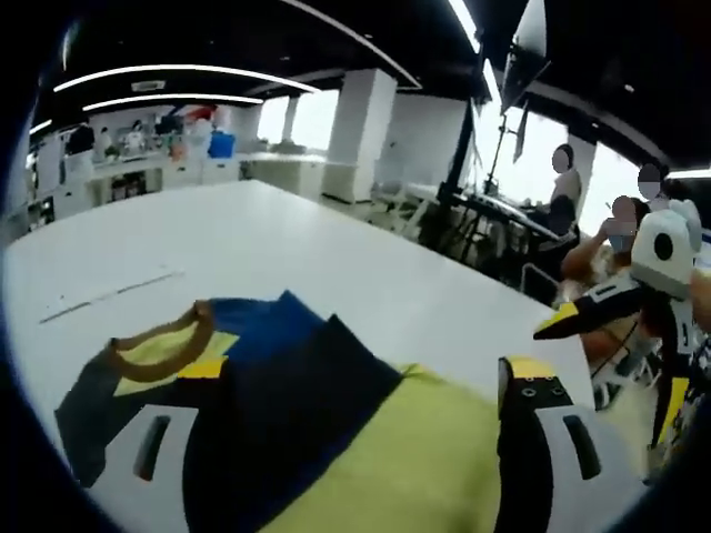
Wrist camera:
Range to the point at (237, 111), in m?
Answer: Approximately 4.688 m.
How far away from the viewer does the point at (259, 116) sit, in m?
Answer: About 5.213 m from the camera.
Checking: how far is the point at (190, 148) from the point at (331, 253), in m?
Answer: Somewhere around 2.151 m.
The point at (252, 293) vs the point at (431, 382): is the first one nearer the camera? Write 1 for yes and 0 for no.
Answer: 0
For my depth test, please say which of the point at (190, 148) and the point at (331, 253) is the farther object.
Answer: I think the point at (190, 148).
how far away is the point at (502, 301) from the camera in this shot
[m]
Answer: The camera is 0.370 m from the point at (502, 301).
